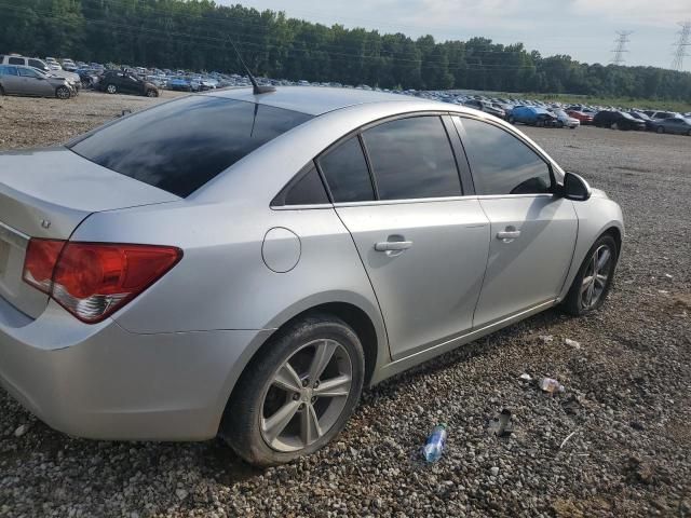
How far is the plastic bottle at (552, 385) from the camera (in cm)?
365.9
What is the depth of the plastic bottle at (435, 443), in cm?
290.8
